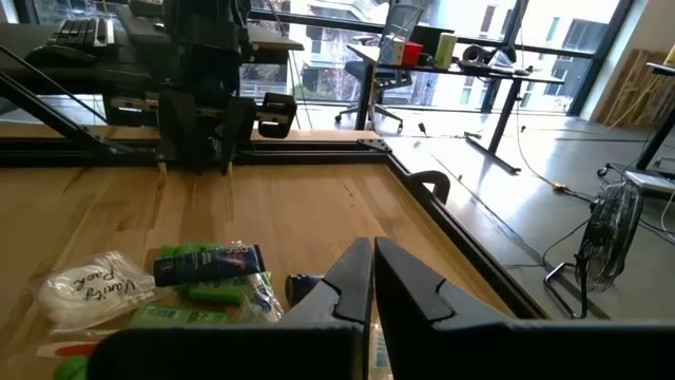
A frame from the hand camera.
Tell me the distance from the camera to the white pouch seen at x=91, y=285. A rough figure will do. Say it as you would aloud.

Thirty-one centimetres.

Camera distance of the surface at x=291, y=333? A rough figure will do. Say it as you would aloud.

Four centimetres.

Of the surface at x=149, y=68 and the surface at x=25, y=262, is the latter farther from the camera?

No.

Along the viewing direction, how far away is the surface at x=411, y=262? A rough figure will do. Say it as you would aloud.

Eight centimetres.

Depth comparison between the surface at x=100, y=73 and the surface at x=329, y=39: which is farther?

The surface at x=329, y=39.

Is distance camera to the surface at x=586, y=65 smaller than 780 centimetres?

Yes.

